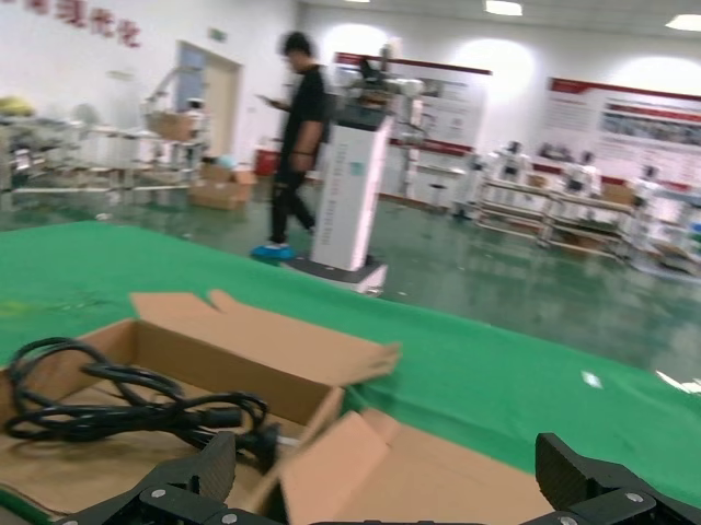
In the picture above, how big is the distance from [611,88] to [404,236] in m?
3.73

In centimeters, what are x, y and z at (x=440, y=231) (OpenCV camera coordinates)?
(116.4, -44.7, 568.9)

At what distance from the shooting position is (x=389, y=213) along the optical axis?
20.652ft

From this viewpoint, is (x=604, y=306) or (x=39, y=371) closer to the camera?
(x=39, y=371)

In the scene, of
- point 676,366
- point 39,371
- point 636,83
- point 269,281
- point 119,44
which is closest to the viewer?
point 39,371

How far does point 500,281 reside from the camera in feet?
13.18

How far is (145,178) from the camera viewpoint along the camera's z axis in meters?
5.33

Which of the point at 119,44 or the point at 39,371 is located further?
the point at 119,44

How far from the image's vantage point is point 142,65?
5201mm

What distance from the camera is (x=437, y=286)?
11.859 feet

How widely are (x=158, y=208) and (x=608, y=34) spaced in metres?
6.24

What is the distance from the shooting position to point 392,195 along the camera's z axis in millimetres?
6261

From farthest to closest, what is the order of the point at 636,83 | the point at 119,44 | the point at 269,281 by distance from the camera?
the point at 636,83 > the point at 119,44 > the point at 269,281

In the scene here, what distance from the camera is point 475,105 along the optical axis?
6233mm

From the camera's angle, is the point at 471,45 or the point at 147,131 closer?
the point at 147,131

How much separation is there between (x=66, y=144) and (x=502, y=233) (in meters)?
5.46

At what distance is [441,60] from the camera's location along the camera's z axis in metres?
6.26

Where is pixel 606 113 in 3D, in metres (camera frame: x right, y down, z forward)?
(3.551, -2.132, 5.953)

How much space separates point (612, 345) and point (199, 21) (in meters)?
6.14

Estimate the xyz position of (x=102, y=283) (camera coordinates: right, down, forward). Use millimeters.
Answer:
(-387, 29, 657)

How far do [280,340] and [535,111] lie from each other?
21.790 ft

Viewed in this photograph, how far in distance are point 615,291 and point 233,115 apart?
5.71m

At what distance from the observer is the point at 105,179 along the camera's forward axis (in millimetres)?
4686
